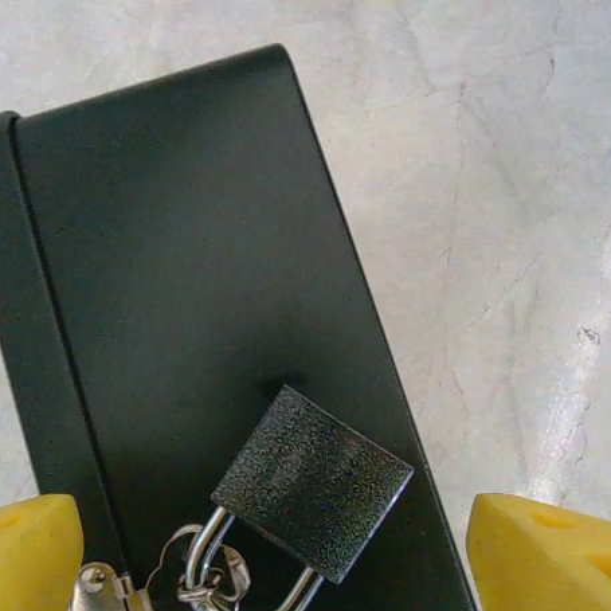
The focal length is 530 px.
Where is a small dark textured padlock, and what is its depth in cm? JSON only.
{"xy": [314, 486], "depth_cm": 10.3}
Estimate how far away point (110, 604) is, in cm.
11.3
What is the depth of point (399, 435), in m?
0.119
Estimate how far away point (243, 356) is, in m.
0.119
